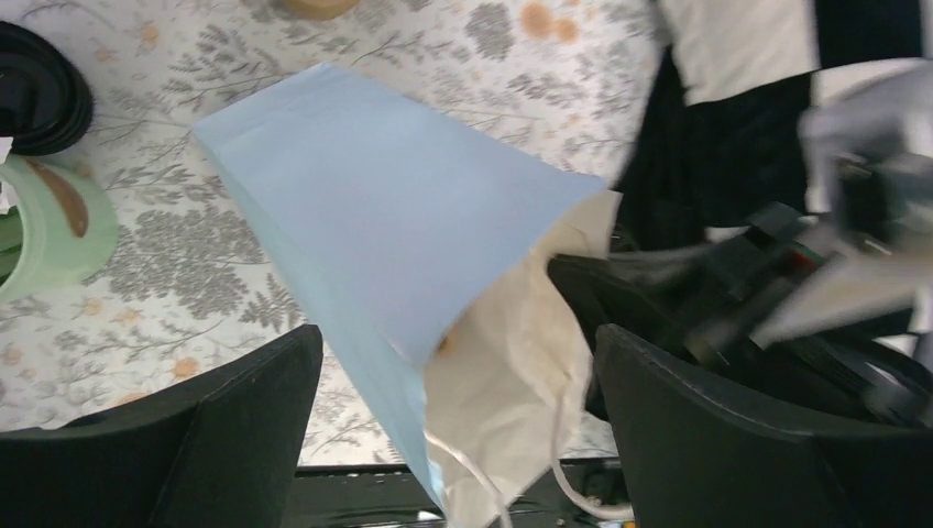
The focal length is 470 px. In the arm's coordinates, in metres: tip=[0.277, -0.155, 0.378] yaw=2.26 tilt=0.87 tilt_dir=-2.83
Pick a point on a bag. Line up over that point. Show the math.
Bag: at (413, 220)
Where the gripper would land: (434, 315)
Gap right in the image: about 0.006 m, ignoring height (the point only appears left of the landing spot because of the viewpoint)
Gap up in the image: about 0.035 m
Image right, in the arm's axes = (cos(yaw), sin(yaw)) = (cos(2.26), sin(2.26)) = (-0.636, 0.772)
Image up, in the arm's axes = (-sin(yaw), cos(yaw)) = (-0.772, -0.636)
Move = gap right * image right + gap up * image up = 0.006 * (-0.636, 0.772) + 0.035 * (-0.772, -0.636) = (-0.031, -0.018) m
Goal = tip + move = (0.277, -0.155) + (-0.031, -0.018) = (0.246, -0.173) m
Distance to move = sqrt((-0.031)^2 + (-0.018)^2) = 0.036 m
Already lined up (within 0.02 m)? 0.036 >= 0.02, so no
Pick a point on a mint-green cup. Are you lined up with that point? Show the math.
Mint-green cup: at (69, 226)
Where the gripper would land: (434, 315)
Gap right in the image: about -0.179 m
Gap up in the image: about 0.032 m
Image right, in the arm's axes = (cos(yaw), sin(yaw)) = (cos(2.26), sin(2.26)) = (-0.636, 0.772)
Image up, in the arm's axes = (-sin(yaw), cos(yaw)) = (-0.772, -0.636)
Move = gap right * image right + gap up * image up = -0.179 * (-0.636, 0.772) + 0.032 * (-0.772, -0.636) = (0.089, -0.159) m
Goal = tip + move = (0.277, -0.155) + (0.089, -0.159) = (0.366, -0.314) m
Distance to move = sqrt(0.089^2 + (-0.159)^2) = 0.182 m
Lined up (within 0.02 m)? 0.182 >= 0.02, so no
